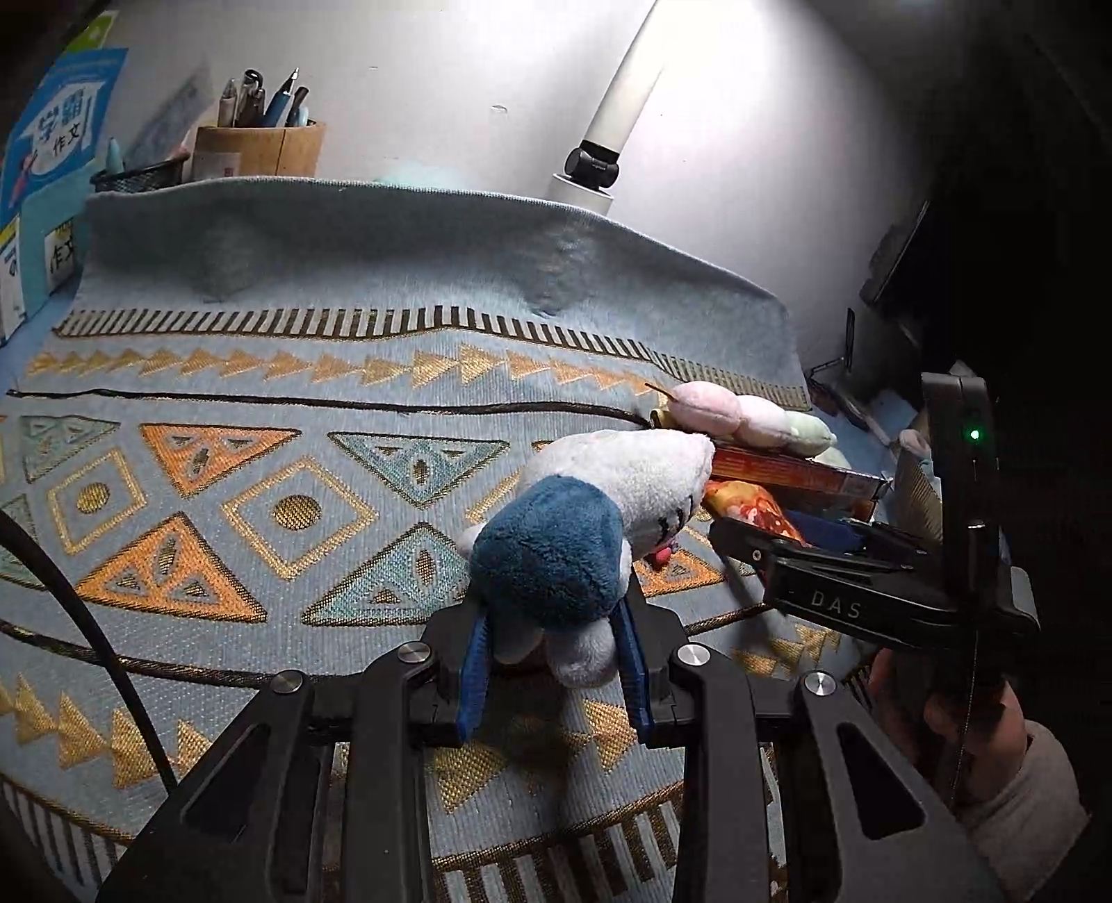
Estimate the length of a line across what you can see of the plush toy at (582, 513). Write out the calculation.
Actual span ≈ 7.0 cm
Opposite edges: (508, 663), (624, 431)
Span in pixels = √((624 - 508)² + (663 - 431)²) = 259 px
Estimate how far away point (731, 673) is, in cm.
6.7
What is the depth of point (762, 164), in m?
0.311
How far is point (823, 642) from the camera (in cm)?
19.0
